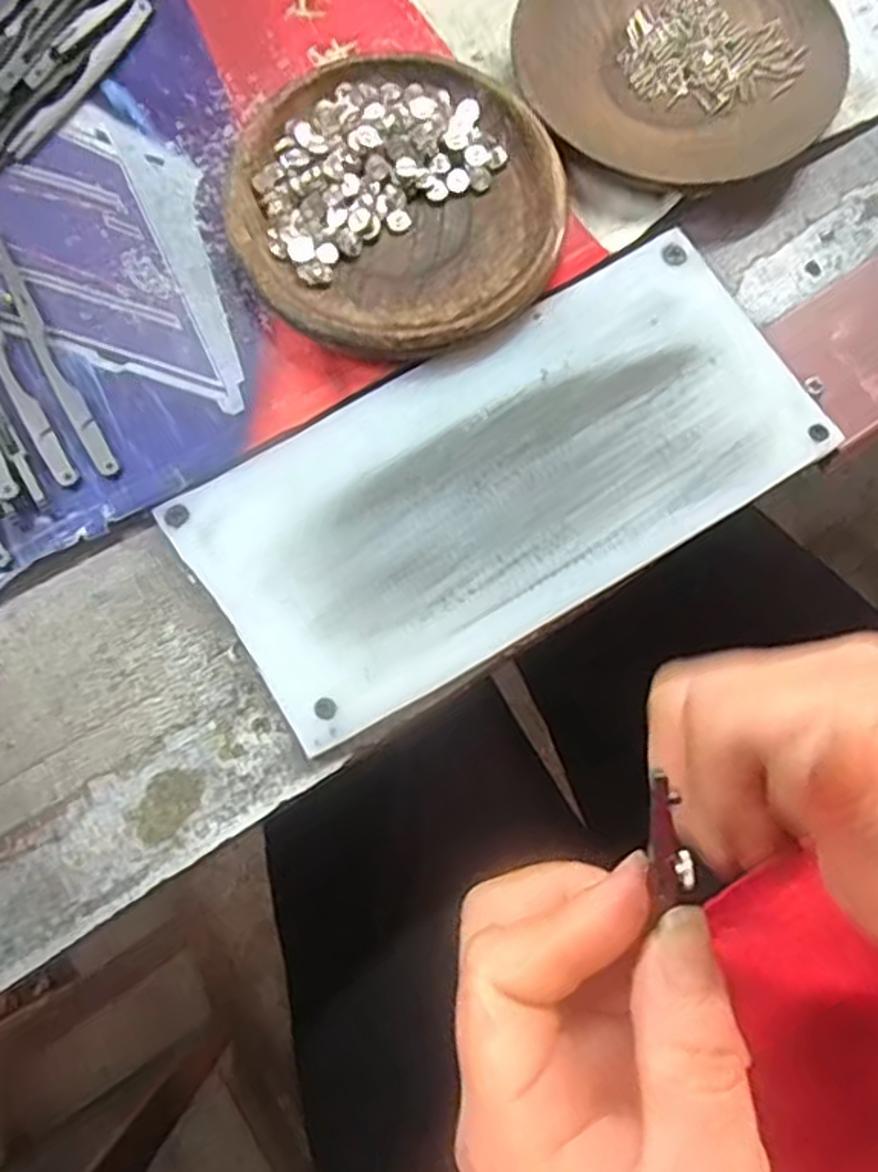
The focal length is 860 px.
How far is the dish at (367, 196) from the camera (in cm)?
29.3
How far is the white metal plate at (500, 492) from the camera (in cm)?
27.5
